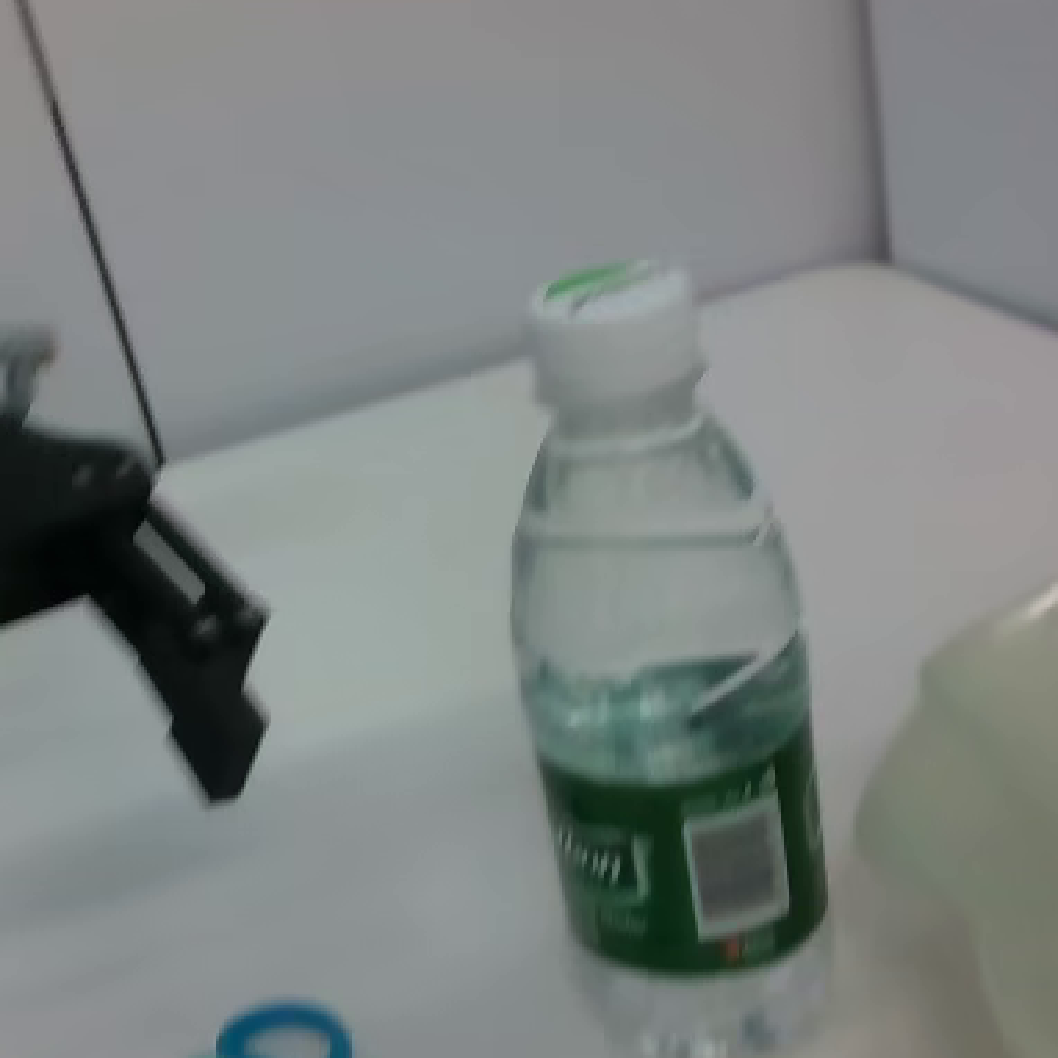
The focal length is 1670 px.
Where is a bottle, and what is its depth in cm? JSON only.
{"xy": [660, 641], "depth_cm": 32.8}
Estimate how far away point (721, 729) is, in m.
0.334
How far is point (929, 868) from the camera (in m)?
0.348
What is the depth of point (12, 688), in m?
0.617
